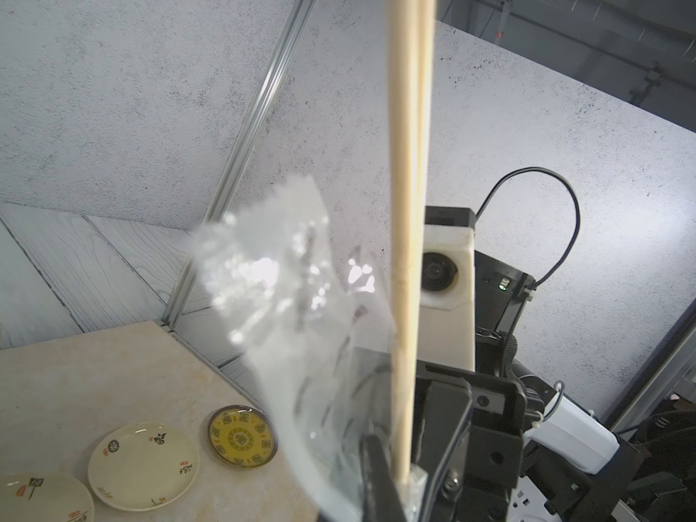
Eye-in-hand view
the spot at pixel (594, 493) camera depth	0.341 m
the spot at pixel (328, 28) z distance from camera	0.733 m
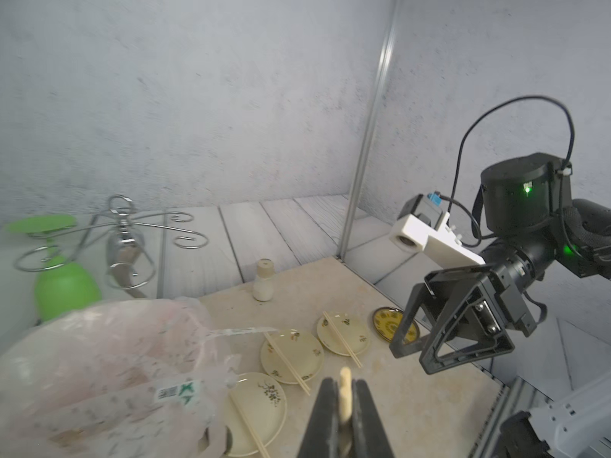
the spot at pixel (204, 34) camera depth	0.543 m
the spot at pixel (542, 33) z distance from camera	0.528 m
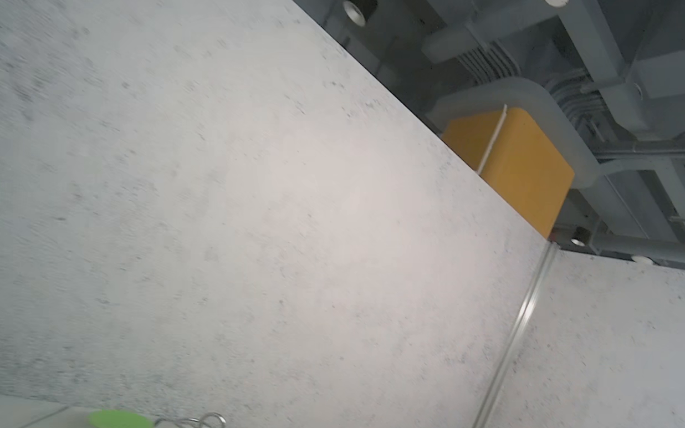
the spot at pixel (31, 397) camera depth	0.587 m
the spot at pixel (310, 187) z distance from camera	0.712 m
